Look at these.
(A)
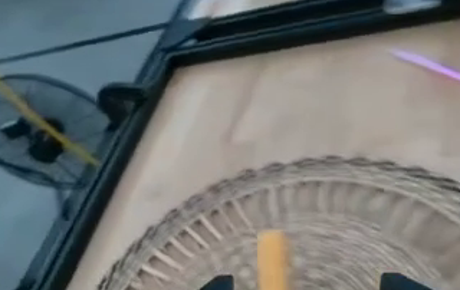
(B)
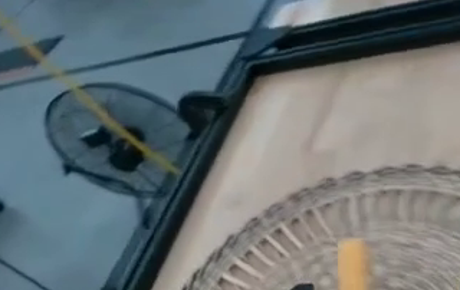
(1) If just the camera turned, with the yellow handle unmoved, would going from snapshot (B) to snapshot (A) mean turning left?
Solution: no
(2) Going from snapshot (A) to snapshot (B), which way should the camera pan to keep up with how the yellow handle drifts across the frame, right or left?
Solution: right
